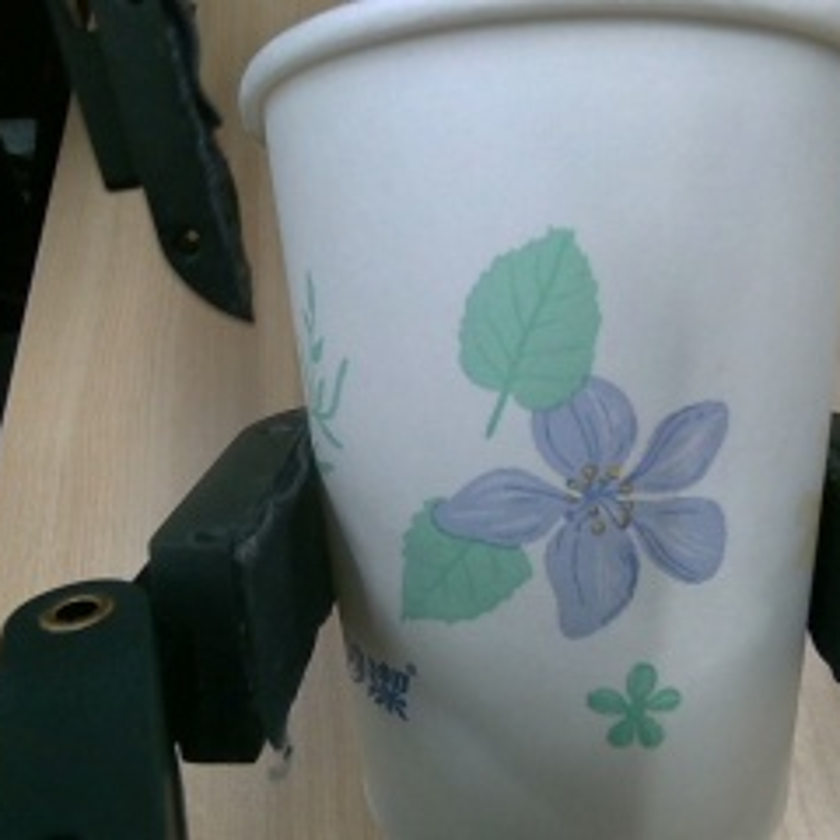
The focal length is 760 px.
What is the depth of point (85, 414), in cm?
22.2
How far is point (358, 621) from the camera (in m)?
0.082
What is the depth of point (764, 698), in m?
0.079
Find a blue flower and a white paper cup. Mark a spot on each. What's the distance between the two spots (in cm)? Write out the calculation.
Blue flower: at (614, 512), depth ≈ 6.7 cm
White paper cup: at (561, 166), depth ≈ 5.9 cm
Offset in the image plane ≈ 2.8 cm
Depth offset = 6.7 - 5.9 = 0.8 cm
Distance = √(offset in the image plane² + depth offset²) = √(2.8² + 0.8²) = 2.9 cm
